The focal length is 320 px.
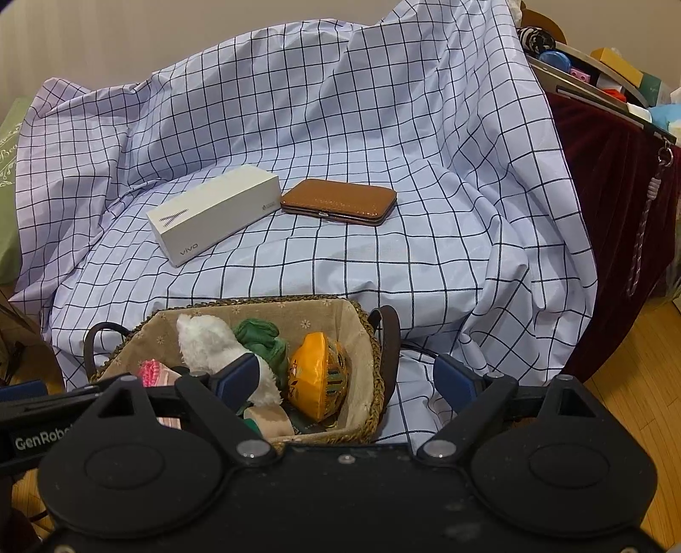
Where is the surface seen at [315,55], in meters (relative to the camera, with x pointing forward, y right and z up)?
(0.490, -0.065, 0.427)

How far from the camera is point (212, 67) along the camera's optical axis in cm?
46.6

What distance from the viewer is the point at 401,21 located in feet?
1.368

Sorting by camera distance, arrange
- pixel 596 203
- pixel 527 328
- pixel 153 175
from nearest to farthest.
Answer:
pixel 596 203 < pixel 527 328 < pixel 153 175

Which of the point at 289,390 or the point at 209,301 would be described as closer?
the point at 289,390

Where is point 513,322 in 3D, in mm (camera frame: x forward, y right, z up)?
(326, 186, -47)

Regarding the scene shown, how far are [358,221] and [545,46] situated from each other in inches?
16.14

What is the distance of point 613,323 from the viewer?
32.1cm

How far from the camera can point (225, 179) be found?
0.424 metres

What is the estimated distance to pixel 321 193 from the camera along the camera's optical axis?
1.410 feet

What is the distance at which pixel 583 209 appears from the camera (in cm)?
25.5

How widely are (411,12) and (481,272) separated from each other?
1.580 ft

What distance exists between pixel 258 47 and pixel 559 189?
57.2 centimetres

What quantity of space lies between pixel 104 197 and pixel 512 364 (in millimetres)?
715

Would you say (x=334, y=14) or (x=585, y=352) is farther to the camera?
(x=334, y=14)

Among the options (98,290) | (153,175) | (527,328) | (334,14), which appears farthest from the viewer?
(153,175)

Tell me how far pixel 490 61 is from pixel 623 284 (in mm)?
359

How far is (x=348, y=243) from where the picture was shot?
1.156ft

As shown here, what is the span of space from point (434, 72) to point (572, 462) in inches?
23.85

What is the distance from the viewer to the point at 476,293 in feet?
1.030

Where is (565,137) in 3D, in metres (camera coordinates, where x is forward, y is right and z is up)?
(0.265, 0.239, 0.159)

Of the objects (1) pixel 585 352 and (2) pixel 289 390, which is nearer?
(2) pixel 289 390

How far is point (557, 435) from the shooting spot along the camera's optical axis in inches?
2.06
